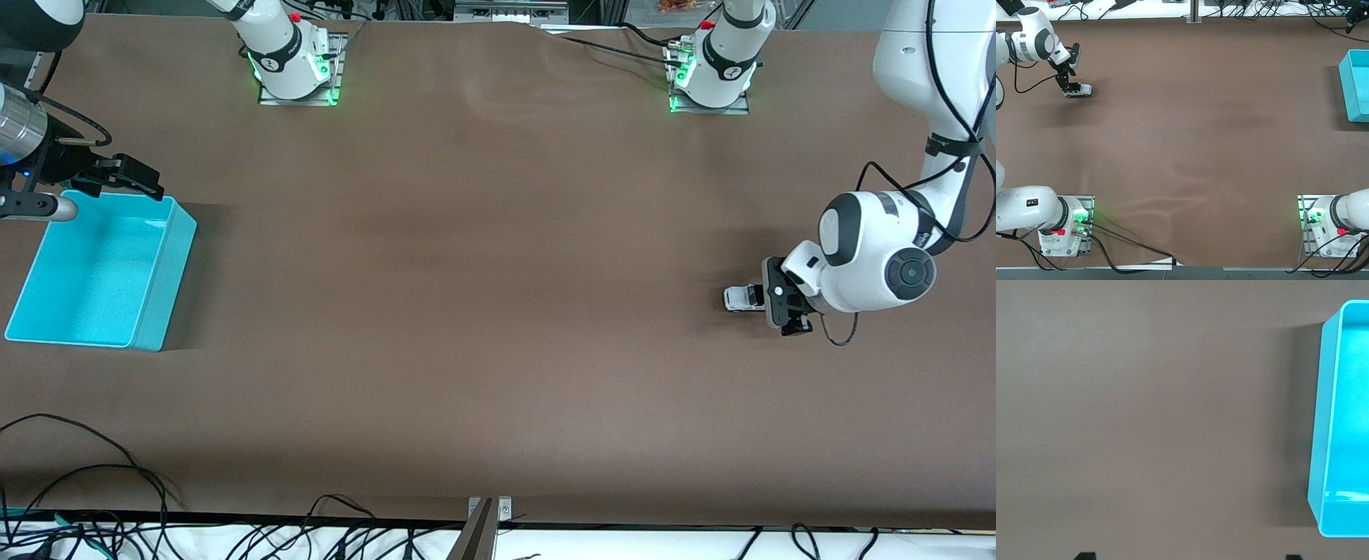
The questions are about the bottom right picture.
Question: Tell me the distance between the spot at (x=1076, y=352) and the bin at (x=1324, y=443).
A. 18 centimetres
B. 39 centimetres
C. 85 centimetres
Answer: B

Question: So which is further, the bin at (x=1324, y=443) or the spot at (x=1234, y=484)?
A. the spot at (x=1234, y=484)
B. the bin at (x=1324, y=443)
Answer: A

Question: Please estimate how far the spot at (x=1023, y=288) lies from the spot at (x=1351, y=550).
A. 67 centimetres
B. 45 centimetres
Answer: A

Question: Find the depth of the spot at (x=1255, y=486).
A. 52 centimetres
B. 189 centimetres
C. 99 centimetres
D. 27 centimetres
Answer: A

Question: Estimate how far from the lens the spot at (x=1345, y=288) is.
A. 177 centimetres
B. 46 centimetres
C. 90 centimetres
Answer: B

Question: If I'm looking through this camera, how far away is the spot at (x=1076, y=352)?
A. 86 centimetres
B. 52 centimetres
Answer: B

Question: Quick one: depth of the spot at (x=1304, y=328)?
A. 47 centimetres
B. 27 centimetres
Answer: A

